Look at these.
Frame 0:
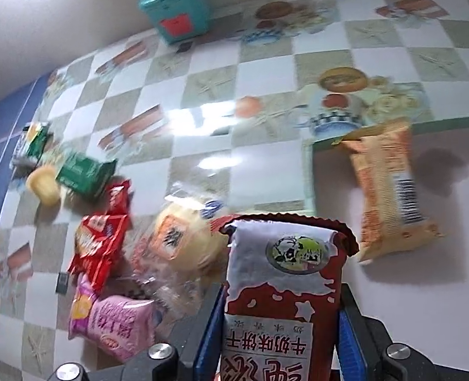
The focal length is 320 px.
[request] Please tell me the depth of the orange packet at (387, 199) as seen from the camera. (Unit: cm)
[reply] 19.8
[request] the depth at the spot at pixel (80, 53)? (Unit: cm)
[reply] 50.7
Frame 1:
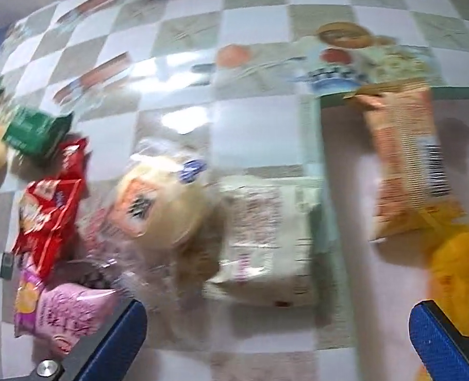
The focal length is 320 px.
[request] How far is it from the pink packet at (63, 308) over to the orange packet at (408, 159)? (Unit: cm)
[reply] 22.5
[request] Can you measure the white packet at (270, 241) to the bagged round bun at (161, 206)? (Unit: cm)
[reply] 6.5
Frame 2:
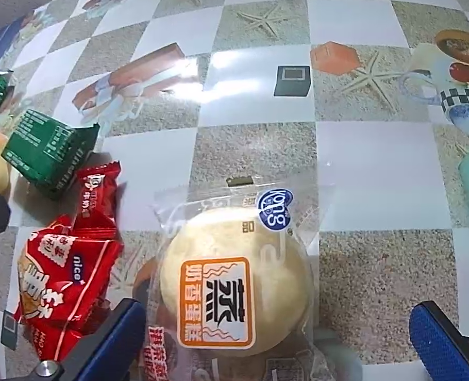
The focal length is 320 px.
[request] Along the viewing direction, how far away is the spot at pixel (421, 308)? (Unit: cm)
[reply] 9.0
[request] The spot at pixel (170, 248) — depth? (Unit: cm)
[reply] 11.8
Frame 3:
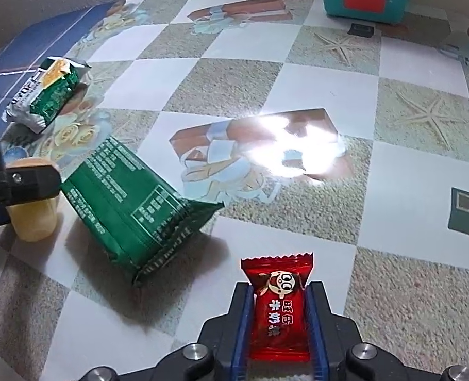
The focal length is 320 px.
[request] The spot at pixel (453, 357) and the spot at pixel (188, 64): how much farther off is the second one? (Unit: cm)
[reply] 13.5
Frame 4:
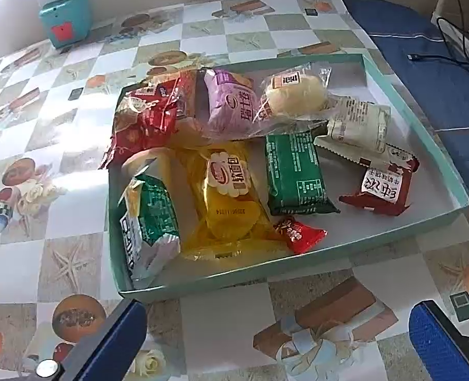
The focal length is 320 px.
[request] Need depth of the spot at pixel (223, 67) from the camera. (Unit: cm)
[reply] 33.3
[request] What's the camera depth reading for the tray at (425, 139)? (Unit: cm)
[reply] 27.0
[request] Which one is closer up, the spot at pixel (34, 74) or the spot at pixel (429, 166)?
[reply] spot at pixel (429, 166)
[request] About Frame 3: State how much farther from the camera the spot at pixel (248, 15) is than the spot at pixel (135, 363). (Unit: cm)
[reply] 13.9
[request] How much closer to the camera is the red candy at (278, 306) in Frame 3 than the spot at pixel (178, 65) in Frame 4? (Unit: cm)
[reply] 28.6
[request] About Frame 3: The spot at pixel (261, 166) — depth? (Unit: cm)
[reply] 16.3
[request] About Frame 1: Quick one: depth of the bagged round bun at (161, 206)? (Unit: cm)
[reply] 17.5
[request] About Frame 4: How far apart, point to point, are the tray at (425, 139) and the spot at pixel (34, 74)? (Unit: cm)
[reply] 57.3
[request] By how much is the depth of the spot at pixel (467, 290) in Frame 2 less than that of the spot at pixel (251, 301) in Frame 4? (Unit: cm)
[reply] 10.6
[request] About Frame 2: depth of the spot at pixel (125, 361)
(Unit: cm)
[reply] 8.9
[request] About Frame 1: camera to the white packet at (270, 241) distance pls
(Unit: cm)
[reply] 17.9
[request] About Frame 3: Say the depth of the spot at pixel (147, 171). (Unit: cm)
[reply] 14.3
